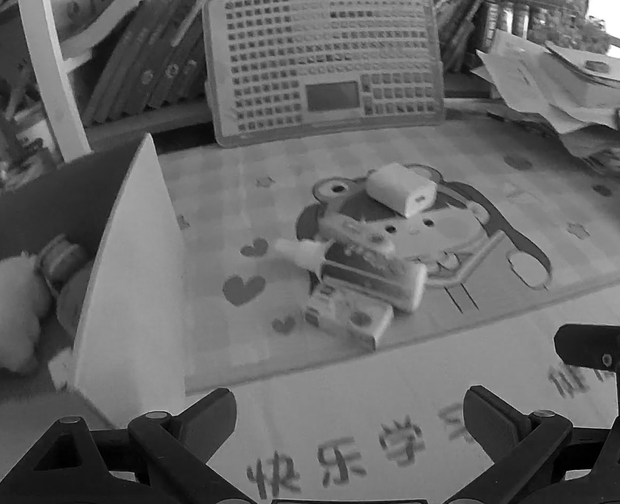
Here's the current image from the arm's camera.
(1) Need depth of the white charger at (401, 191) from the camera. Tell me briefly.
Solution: Somewhere near 35 cm.
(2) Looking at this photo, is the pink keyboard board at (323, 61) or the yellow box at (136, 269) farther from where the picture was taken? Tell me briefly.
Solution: The pink keyboard board, by depth.
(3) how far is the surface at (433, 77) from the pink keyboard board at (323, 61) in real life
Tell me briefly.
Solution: About 16 cm.
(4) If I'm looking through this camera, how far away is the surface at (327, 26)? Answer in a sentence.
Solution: It's about 48 cm away.
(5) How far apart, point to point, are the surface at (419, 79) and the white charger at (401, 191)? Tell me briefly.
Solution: Looks like 26 cm.
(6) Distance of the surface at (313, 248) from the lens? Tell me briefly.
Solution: 29 cm.
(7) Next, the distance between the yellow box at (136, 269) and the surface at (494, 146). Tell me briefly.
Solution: About 46 cm, straight-line.
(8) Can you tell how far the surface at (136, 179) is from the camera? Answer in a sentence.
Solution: Its depth is about 23 cm.
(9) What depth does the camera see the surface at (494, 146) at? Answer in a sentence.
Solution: I'd estimate 48 cm.
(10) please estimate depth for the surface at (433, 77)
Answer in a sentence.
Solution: It's 51 cm away.
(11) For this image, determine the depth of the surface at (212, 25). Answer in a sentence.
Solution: That's 46 cm.
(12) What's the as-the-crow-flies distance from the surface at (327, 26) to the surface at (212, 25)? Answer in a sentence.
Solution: That's roughly 15 cm.
